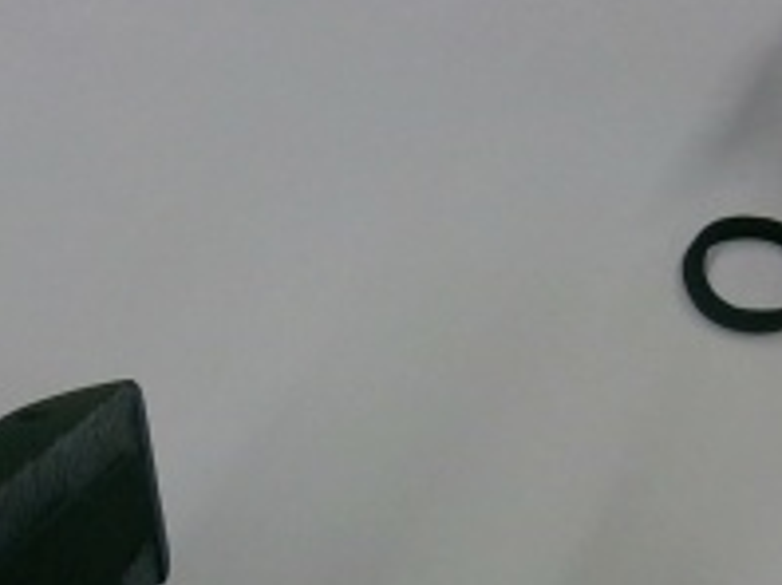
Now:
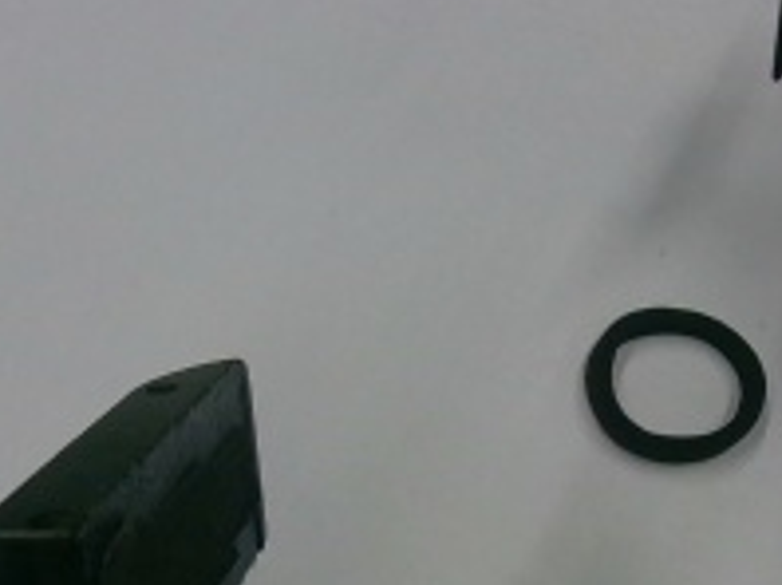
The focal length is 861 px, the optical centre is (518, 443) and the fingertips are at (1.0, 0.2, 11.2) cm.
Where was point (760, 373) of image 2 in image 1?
out of view
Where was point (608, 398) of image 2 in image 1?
[701, 281]
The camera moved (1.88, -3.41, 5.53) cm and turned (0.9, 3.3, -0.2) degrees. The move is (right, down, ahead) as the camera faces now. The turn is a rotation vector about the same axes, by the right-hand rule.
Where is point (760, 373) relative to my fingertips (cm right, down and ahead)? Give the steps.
Match in image 1: out of view, so can't triangulate
Estimated depth: about 21.8 cm
Right of the camera = (x - centre x) * depth / focal length = (760 - 518) * 21.8 / 861 = 6.1 cm
Down from the camera = (y - centre y) * depth / focal length = (373 - 443) * 21.8 / 861 = -1.8 cm
Offset = (right, down, depth) - fingertips = (6.1, -1.8, 21.8) - (1.0, 0.2, 11.2) = (5.1, -2.0, 10.6) cm
Between the fingers? no
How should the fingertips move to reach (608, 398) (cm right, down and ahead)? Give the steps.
Match in image 1: (701, 281)
Lens distortion: small
Corrected for the turn = (701, 281) rotated by (-0.9, -3.3, 0.2) degrees = (650, 297)
Shift in y = 297 - 398 = -101 px
Pixels from centre = 297 - 443 = -146 px
Depth = (focal length * move down - pixels from centre * move ahead) / shift = (861 * (-3.41) - (-146) * 5.53) / (-101) = (-2936.01 - (-807.38)) / (-101) = -2128.63 / (-101) = 21.1 cm
Right of the camera = (x - centre x) * depth / focal length = (608 - 518) * 21.1 / 861 = 2.2 cm
Down from the camera = (y - centre y) * depth / focal length = (398 - 443) * 21.1 / 861 = -1.1 cm
Offset = (right, down, depth) - fingertips = (2.2, -1.1, 21.1) - (1.0, 0.2, 11.2) = (1.2, -1.3, 9.9) cm
Between the fingers? no
